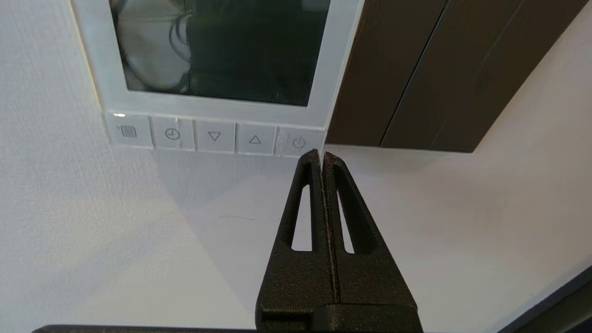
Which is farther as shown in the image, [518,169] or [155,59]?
[518,169]

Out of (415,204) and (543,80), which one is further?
(415,204)

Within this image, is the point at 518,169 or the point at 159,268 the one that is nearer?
the point at 518,169

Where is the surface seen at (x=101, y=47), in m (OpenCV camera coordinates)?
(-0.060, -0.038, 0.092)

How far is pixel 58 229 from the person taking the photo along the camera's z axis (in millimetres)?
163

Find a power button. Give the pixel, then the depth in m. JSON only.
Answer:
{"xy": [299, 142], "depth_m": 0.123}

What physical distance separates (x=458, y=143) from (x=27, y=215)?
0.729 feet

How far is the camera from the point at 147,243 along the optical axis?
0.180 m

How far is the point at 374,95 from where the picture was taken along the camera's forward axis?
123mm

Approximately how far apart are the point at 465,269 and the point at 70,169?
0.916 feet

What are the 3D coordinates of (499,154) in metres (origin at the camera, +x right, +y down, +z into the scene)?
(0.111, -0.009, 0.163)

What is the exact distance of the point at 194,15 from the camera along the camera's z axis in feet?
0.294

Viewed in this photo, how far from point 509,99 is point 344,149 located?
0.254ft

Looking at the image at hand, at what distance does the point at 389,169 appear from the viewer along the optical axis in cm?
16.1

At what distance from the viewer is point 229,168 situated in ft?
0.495

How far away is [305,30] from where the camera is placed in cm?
9.7

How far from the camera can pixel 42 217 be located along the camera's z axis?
0.513ft

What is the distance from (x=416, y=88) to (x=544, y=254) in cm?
22.5
